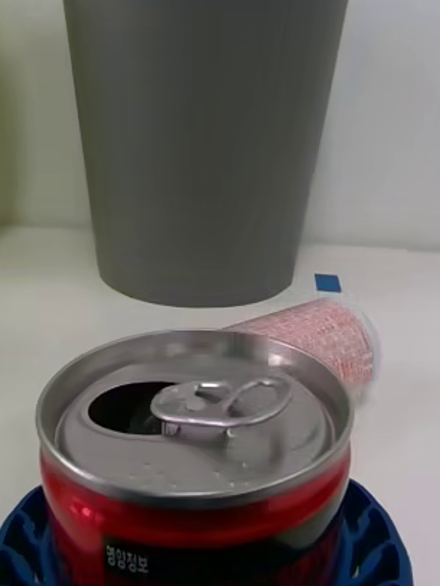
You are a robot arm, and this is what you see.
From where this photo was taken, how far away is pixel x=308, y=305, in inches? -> The camera is 10.8 inches from pixel x=308, y=305.
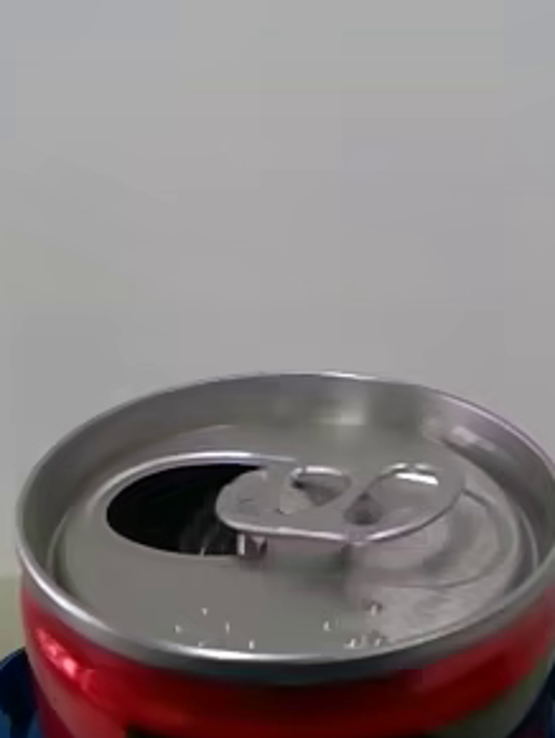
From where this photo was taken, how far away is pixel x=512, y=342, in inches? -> The camera is 14.4 inches from pixel x=512, y=342.
